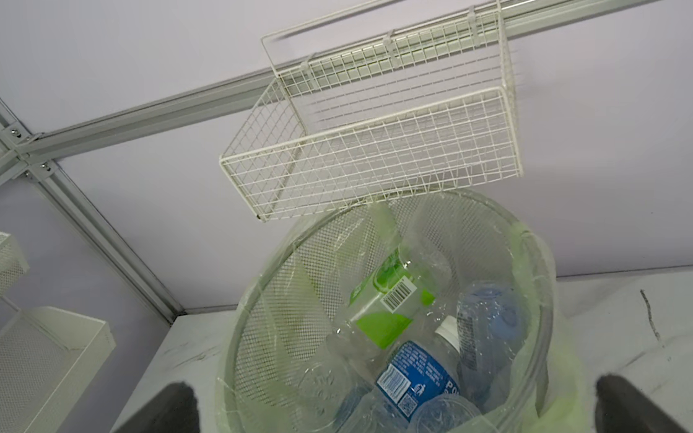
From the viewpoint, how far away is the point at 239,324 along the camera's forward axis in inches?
15.27

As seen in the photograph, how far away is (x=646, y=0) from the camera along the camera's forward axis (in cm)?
34.8

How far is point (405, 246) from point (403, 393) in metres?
0.14

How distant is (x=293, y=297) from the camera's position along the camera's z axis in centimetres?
43.5

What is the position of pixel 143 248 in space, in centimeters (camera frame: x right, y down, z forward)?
(-37.2, 4.8, 83.5)

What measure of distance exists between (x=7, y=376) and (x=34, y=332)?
0.06m

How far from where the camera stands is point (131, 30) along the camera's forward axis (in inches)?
20.72

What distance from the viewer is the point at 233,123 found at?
0.59 m

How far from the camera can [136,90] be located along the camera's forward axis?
1.922 feet

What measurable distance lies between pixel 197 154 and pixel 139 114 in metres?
0.09

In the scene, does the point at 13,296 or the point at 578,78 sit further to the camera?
the point at 13,296

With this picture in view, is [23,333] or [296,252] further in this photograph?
[23,333]

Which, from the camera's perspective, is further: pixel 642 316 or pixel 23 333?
pixel 23 333

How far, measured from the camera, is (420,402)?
34.6 cm

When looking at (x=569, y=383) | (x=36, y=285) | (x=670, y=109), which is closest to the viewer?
(x=569, y=383)

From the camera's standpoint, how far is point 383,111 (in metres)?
0.50

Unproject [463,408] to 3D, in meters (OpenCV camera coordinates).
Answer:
(0.088, 0.130, 0.318)

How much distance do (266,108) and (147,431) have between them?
0.49m

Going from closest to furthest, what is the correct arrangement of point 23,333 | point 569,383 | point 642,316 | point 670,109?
point 569,383, point 670,109, point 642,316, point 23,333

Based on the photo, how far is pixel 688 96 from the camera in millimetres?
406

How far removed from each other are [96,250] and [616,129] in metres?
0.85

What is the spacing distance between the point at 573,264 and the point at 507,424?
0.44m

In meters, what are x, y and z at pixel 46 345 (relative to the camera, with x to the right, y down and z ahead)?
(-0.422, 0.165, 0.671)
